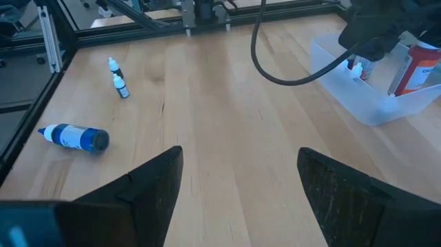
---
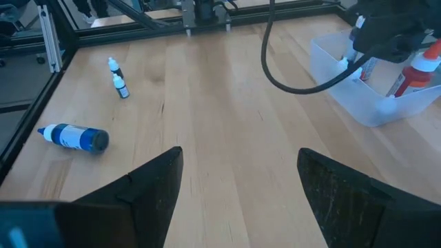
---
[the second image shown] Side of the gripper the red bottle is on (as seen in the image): right
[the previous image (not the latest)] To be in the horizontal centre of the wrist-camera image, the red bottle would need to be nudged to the left.
